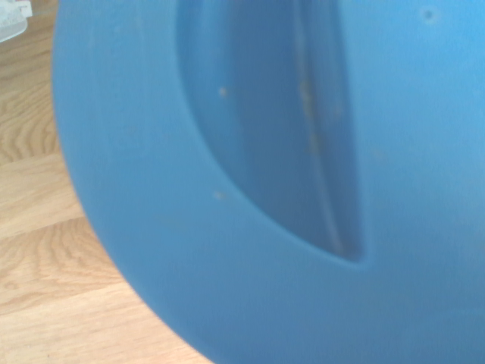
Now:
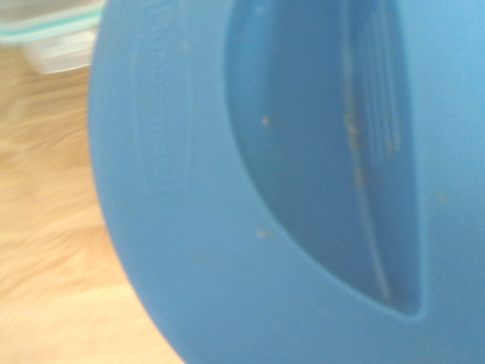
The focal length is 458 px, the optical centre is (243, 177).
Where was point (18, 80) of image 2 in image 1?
out of view
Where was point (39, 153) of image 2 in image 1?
out of view
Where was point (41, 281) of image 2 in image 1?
out of view
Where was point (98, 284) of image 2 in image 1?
[38, 309]
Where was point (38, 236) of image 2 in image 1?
out of view
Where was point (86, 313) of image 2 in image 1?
[30, 343]
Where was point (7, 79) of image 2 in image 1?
out of view
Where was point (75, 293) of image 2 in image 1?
[14, 323]
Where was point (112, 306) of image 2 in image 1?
[59, 332]
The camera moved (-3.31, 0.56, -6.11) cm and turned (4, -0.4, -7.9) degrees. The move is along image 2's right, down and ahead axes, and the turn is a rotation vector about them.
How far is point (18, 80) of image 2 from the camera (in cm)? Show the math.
In image 1: out of view, so can't triangulate
Depth: about 40.3 cm
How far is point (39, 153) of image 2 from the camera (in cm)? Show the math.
In image 1: out of view, so can't triangulate
Depth: about 39.1 cm
